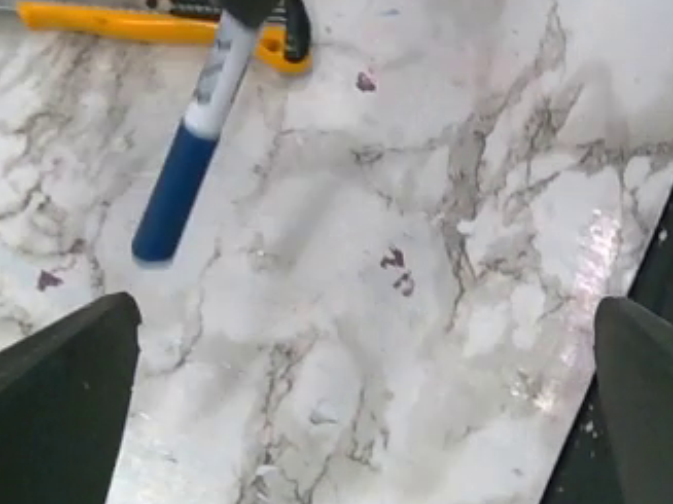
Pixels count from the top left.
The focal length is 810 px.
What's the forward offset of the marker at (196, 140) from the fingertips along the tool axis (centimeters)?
about 6.1 cm
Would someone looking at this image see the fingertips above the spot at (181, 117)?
no
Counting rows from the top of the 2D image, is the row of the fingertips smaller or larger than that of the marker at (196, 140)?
larger
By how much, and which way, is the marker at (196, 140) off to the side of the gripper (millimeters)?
left by 44 mm
